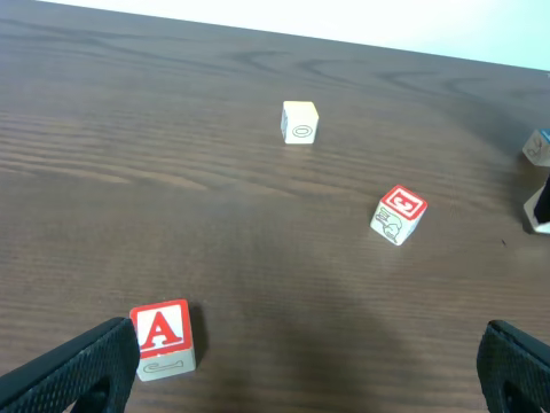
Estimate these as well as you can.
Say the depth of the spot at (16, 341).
22.1 cm.
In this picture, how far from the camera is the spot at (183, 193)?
31.3 cm.
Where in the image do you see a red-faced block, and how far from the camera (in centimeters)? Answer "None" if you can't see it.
(399, 215), 27.6 cm
